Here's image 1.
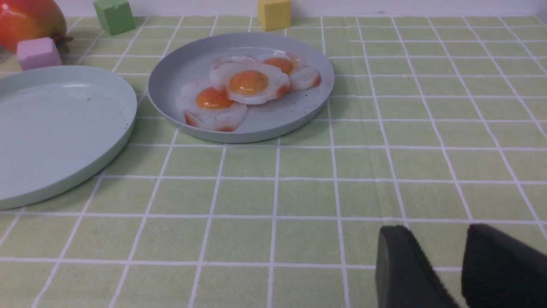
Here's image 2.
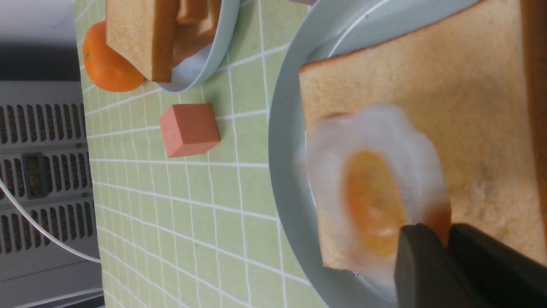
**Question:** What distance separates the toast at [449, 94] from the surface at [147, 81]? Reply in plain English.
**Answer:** Somewhere around 374mm.

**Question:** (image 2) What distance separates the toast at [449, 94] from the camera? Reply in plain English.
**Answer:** Looks like 153mm.

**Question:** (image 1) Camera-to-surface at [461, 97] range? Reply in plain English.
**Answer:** 395mm, roughly.

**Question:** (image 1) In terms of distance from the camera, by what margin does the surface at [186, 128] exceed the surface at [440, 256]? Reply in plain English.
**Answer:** It's 77mm farther away.

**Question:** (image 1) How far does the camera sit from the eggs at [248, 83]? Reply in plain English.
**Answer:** The eggs at [248, 83] sit about 380mm away.

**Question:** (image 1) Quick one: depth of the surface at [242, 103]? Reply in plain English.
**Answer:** Approximately 382mm.

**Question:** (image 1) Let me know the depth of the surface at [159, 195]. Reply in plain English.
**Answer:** 304mm or so.

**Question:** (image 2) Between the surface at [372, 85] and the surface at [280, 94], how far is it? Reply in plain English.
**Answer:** roughly 70mm

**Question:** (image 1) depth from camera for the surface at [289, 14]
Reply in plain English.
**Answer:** Close to 503mm.

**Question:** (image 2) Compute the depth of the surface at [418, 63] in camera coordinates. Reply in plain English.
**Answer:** 162mm from the camera.

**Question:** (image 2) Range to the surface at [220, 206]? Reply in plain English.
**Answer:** The depth is 346mm.

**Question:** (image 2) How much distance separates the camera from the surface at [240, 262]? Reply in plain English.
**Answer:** Depth: 329mm.

